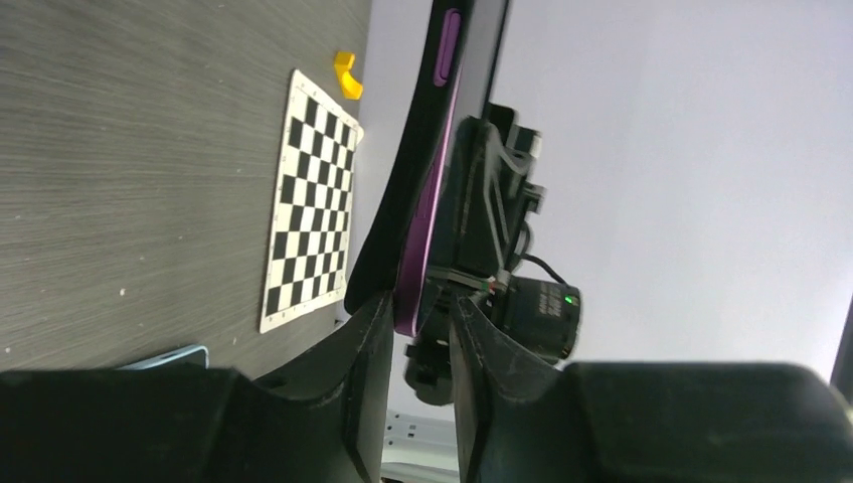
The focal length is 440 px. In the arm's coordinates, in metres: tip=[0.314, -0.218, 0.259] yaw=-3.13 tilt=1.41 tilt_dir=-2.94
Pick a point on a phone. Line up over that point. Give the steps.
Phone: pixel (428, 216)
Where the gripper would land: (414, 295)
Offset right in the image ≈ 0.009 m
Offset up in the image ≈ 0.027 m
Image right, in the arm's axes = (cos(yaw), sin(yaw)) = (cos(-3.13), sin(-3.13)) = (-1.000, -0.012)
Image up, in the arm's axes = (-sin(yaw), cos(yaw)) = (0.012, -1.000)
Move = offset right · image right + offset up · image up = 0.009 · (-1.000, -0.012) + 0.027 · (0.012, -1.000) = (-0.009, -0.027) m
Goal = tip + move = (0.314, -0.218) + (-0.009, -0.027) = (0.305, -0.245) m
Length of the move = √((-0.009)² + (-0.027)²) = 0.028 m
Lined up before the move (within 0.02 m)? 0.028 ≥ 0.02, so no
